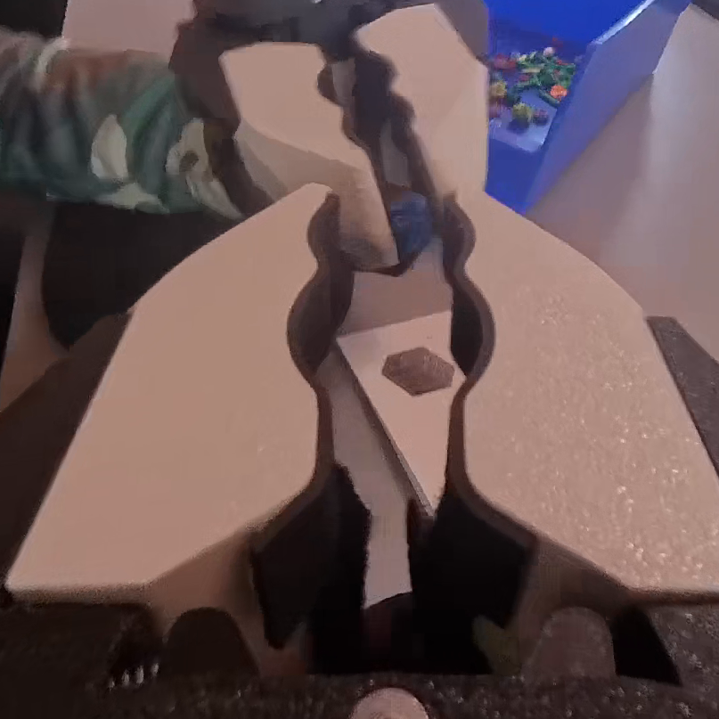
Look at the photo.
Q1. How far is the surface at (532,546) to the surface at (613,136) (cm)? Return JSON.
A1. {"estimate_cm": 42.6}

Q2. Given the surface at (556,714) and the surface at (377,428), return the one farther from the camera. Return JSON.
A2. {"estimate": "surface at (377,428)"}

Q3. What distance separates the surface at (115,554) from the surface at (12,373) (cm)? Return JSON.
A3. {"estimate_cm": 22.8}

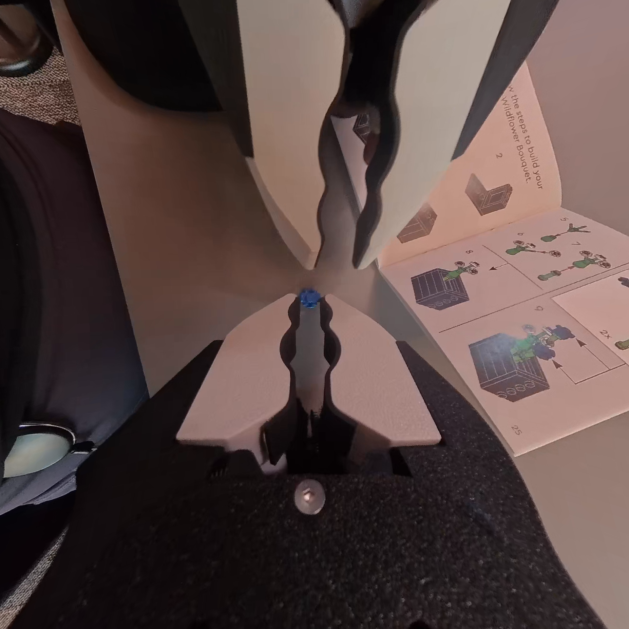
Q4. How far is the surface at (14,408) to the surface at (92,194) (cm)? Return JSON.
A4. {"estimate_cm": 12.4}

Q5. Given the surface at (476,385) and the surface at (265,268), return the one farther from the camera. Return JSON.
A5. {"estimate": "surface at (265,268)"}

Q6. What distance separates the surface at (23,0) from the surface at (501,508) (cm)? Return JSON.
A6. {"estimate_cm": 34.9}

